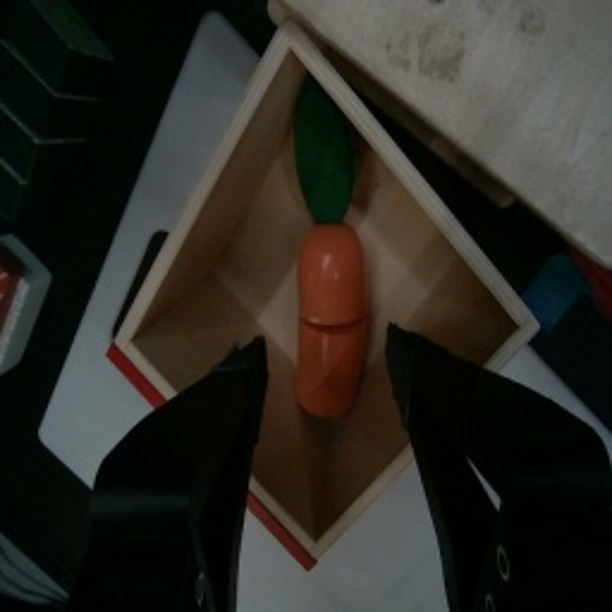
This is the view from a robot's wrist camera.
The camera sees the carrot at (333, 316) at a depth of 18.7 cm.
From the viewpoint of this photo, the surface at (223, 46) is 21.5 cm away.
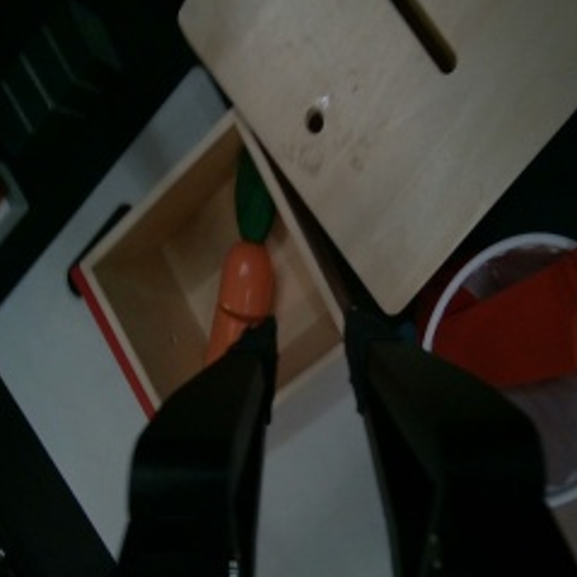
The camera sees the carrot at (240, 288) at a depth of 24.9 cm.
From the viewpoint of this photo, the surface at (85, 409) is 32.4 cm away.
